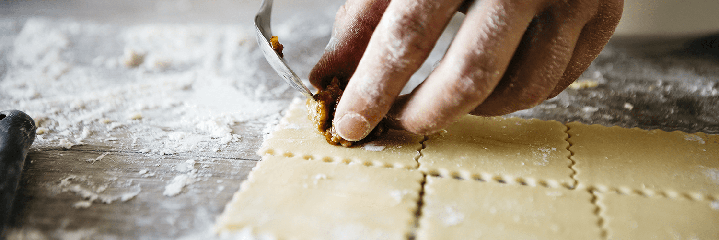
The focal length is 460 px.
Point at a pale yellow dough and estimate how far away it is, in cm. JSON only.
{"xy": [318, 147], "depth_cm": 18.2}
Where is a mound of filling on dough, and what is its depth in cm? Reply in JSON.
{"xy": [327, 114], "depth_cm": 18.0}
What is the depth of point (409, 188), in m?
0.158
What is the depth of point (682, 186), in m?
0.160
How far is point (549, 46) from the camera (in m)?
0.153
